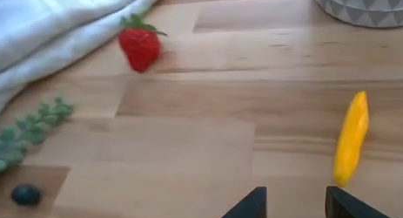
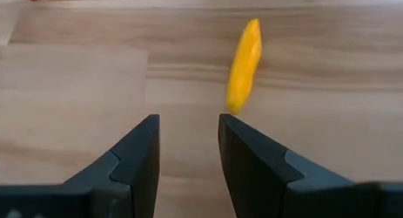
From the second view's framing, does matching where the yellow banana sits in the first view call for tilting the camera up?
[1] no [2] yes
2

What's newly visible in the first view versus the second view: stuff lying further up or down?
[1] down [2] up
2

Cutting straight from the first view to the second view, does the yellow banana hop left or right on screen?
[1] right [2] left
2

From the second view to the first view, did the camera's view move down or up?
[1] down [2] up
2

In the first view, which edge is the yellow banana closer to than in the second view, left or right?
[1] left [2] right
2

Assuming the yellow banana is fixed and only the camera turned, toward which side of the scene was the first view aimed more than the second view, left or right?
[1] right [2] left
2

